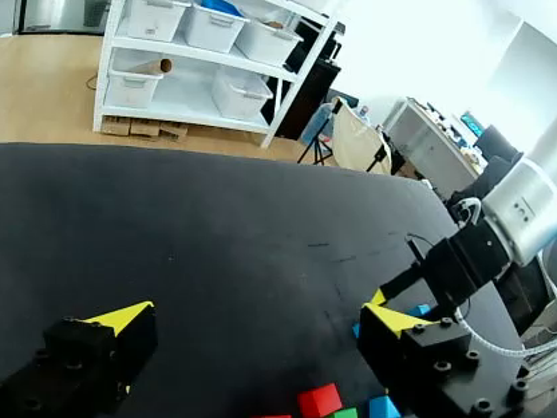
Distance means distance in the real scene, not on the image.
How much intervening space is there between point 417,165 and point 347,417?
348.4 cm

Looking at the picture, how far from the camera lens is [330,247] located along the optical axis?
16.98 inches

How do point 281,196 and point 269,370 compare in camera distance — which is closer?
point 269,370

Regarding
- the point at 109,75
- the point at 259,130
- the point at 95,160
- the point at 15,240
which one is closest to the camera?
the point at 15,240

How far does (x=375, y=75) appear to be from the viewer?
102.00 inches

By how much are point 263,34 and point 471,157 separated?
2117mm

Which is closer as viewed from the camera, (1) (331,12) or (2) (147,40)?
(2) (147,40)

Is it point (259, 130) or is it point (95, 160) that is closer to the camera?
point (95, 160)

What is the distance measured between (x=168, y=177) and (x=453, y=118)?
10.983ft

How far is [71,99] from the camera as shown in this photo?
55.14 inches

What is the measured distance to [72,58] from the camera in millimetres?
1696

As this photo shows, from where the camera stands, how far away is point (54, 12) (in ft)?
5.434

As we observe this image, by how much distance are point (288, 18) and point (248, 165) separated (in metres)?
1.752

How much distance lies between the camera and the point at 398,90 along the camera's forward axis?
2784mm

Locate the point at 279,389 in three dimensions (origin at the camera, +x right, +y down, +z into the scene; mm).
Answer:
(4, 187, 250)

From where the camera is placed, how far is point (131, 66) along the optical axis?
1.249 metres

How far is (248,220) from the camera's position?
388 mm

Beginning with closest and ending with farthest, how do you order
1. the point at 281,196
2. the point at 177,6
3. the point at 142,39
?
the point at 281,196, the point at 177,6, the point at 142,39

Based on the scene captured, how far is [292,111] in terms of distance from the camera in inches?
77.40

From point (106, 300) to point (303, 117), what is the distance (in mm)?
2010

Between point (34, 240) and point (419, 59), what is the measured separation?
11.194 ft

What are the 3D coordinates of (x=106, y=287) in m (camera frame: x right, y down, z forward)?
(-0.169, 0.079, 0.235)

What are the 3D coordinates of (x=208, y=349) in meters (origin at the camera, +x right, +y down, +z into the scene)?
(-0.067, 0.139, 0.248)
